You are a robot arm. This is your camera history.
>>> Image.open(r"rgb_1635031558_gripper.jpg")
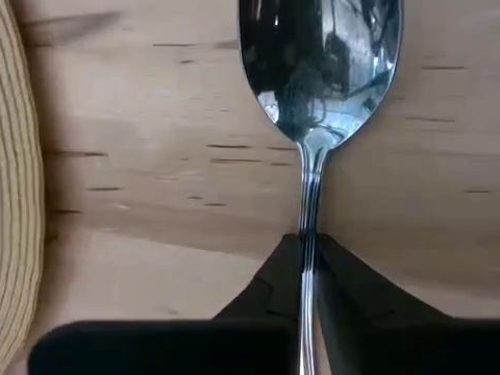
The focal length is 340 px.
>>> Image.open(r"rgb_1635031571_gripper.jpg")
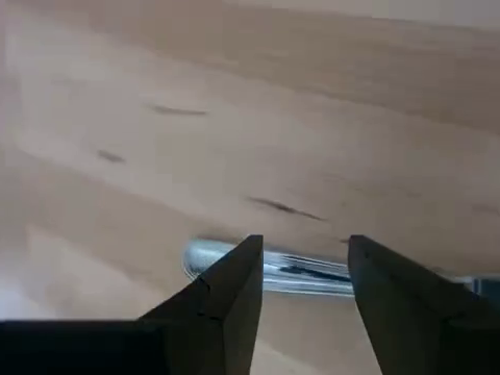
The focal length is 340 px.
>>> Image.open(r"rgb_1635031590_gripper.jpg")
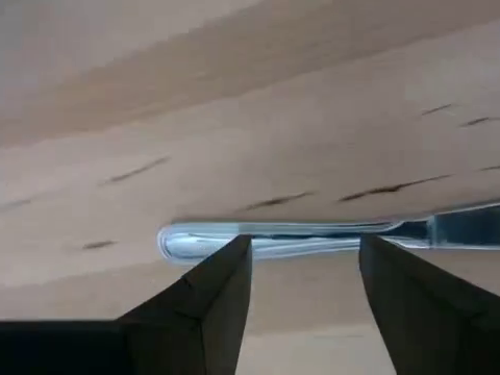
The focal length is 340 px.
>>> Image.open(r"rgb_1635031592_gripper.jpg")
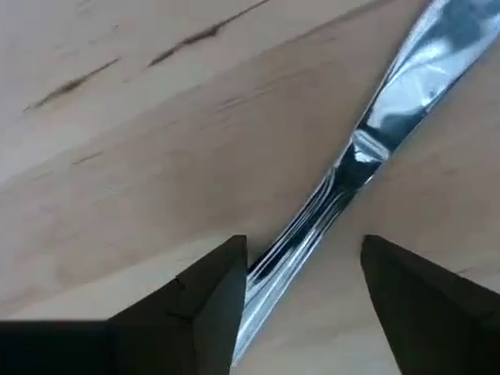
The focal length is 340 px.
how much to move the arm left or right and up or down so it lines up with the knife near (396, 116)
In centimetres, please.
right by 2.4, up by 4.2
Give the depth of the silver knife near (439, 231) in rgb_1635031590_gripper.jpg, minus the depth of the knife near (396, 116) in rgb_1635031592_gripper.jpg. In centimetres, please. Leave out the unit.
3.3
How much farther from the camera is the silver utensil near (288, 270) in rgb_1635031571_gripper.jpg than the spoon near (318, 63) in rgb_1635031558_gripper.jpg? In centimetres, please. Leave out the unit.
5.1
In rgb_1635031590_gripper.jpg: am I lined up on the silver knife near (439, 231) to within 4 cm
No.
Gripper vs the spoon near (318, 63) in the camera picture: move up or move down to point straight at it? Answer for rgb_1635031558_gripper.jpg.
up
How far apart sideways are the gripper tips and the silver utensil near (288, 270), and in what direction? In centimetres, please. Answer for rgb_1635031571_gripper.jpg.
left by 0.5
